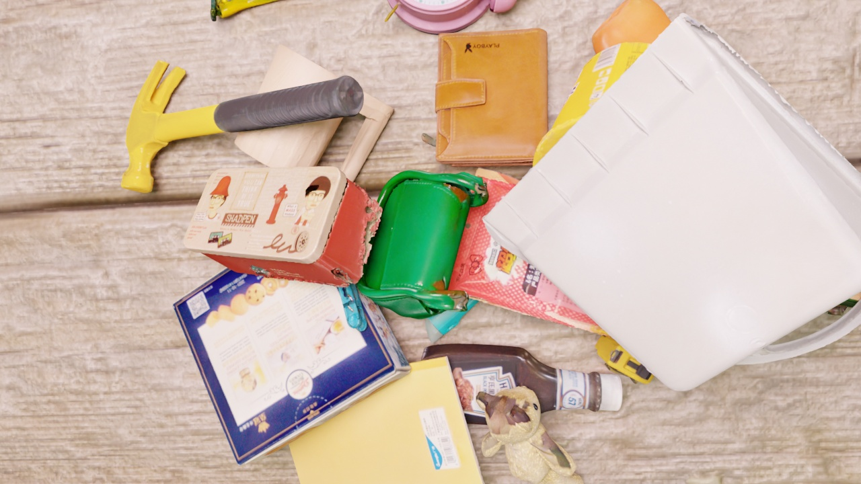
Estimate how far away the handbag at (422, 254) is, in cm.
56.2
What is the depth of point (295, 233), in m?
0.522
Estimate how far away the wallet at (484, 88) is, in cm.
59.2
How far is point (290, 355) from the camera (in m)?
0.583
